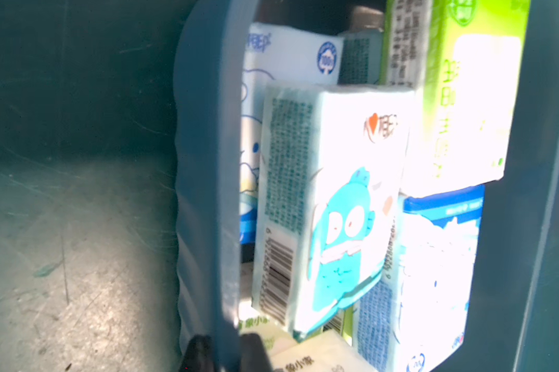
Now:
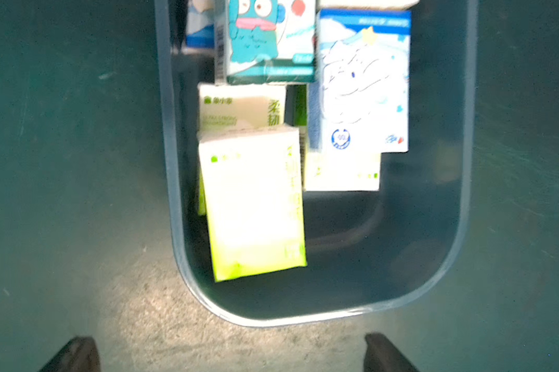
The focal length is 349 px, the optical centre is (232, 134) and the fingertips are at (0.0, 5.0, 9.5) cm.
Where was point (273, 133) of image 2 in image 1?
out of view
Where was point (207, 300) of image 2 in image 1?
out of view
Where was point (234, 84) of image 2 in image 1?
[302, 339]
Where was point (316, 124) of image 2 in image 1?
[383, 342]
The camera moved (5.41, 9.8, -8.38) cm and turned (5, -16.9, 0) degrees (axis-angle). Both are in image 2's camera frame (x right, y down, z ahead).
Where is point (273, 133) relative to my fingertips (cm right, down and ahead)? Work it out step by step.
Same point in image 1: out of view, so can't triangulate
Estimated depth ~ 18.9 cm
Right of the camera = (x - centre x) * depth / focal length = (273 - 232) * 18.9 / 349 = 2.2 cm
Down from the camera = (y - centre y) * depth / focal length = (133 - 134) * 18.9 / 349 = -0.1 cm
From the fingertips = (right, down, depth) - fingertips = (2.2, -0.1, 18.9) - (0.0, 5.0, 9.5) = (2.2, -5.1, 9.4) cm
Would the fingertips close on that exact spot? no
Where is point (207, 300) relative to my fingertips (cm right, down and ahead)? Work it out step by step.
Same point in image 1: out of view, so can't triangulate
Estimated depth ~ 17.7 cm
Right of the camera ~ -1.3 cm
Down from the camera ~ 7.9 cm
From the fingertips = (right, down, depth) - fingertips = (-1.3, 7.9, 17.7) - (0.0, 5.0, 9.5) = (-1.3, 2.9, 8.2) cm
Would the fingertips close on that exact spot? no
